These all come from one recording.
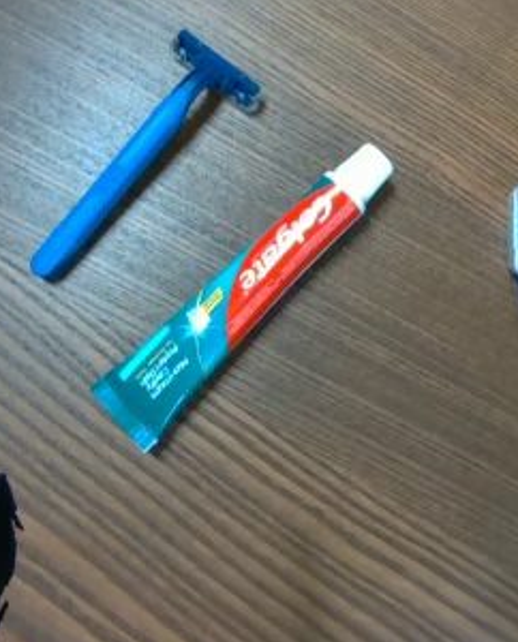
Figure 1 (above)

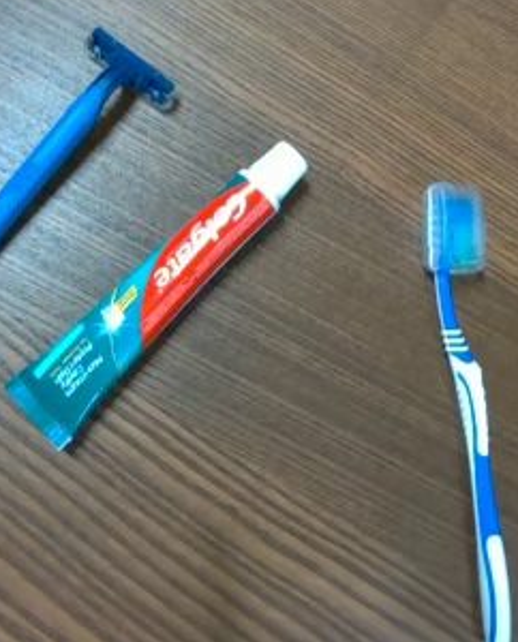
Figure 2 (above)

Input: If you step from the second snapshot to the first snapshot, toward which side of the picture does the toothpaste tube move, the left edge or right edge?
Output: right edge
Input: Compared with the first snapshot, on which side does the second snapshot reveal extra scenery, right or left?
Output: right
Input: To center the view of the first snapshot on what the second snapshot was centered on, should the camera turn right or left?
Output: right
